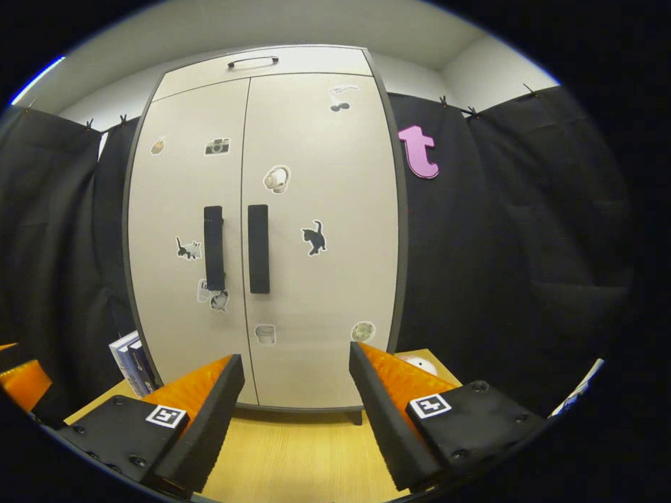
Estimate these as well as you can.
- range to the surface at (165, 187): 0.338 m
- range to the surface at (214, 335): 0.374 m
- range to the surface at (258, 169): 0.350 m
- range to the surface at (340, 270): 0.377 m
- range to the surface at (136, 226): 0.334 m
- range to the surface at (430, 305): 0.994 m
